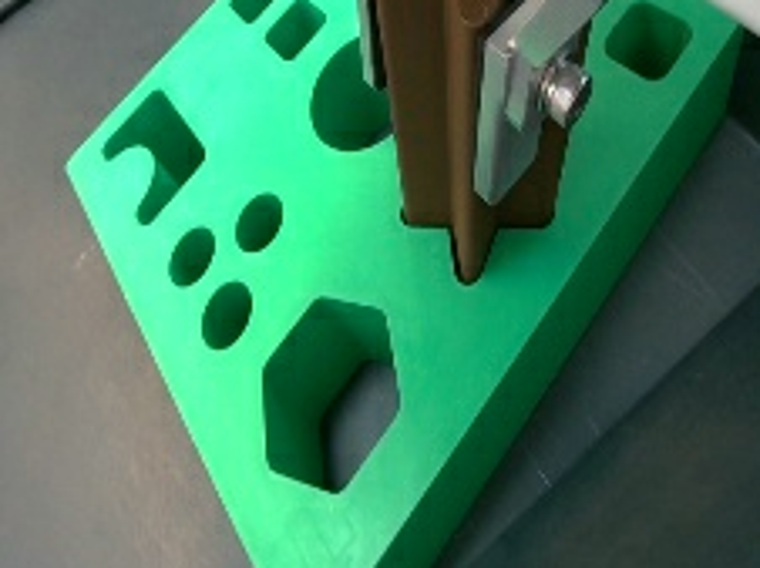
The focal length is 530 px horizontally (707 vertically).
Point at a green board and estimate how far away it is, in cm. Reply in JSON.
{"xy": [243, 199], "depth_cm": 22.3}
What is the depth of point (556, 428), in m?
0.204
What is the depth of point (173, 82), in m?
0.260
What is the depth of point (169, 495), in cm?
23.6
